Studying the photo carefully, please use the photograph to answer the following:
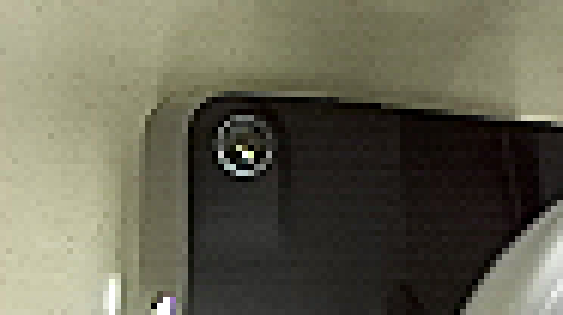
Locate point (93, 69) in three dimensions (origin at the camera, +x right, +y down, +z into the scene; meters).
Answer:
(-0.250, -0.117, 0.779)

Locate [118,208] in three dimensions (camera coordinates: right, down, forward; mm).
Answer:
(-219, 71, 765)

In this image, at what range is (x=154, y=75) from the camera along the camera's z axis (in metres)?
0.80

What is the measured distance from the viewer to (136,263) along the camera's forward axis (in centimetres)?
76.2

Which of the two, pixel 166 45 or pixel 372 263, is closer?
pixel 372 263

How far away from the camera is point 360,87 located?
2.948 ft

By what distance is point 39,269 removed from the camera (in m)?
0.73

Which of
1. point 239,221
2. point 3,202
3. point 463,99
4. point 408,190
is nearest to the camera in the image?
point 239,221

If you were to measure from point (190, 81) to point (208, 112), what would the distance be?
1.015 ft

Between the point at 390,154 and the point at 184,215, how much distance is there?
218mm

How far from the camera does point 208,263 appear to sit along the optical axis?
493 millimetres

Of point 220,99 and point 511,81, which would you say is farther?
point 511,81

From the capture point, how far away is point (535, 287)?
171mm

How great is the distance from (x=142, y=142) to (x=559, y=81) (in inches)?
30.90

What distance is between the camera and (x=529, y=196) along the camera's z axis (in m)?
0.64

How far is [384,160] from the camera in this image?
563mm

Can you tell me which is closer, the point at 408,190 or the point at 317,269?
the point at 317,269

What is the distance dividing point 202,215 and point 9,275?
1.201ft

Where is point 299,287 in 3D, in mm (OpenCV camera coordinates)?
(17, 122, 509)

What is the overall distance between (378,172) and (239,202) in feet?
0.49

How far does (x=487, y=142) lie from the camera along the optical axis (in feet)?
2.19

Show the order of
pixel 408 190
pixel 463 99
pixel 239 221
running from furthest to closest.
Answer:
pixel 463 99
pixel 408 190
pixel 239 221

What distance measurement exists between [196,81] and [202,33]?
72 millimetres
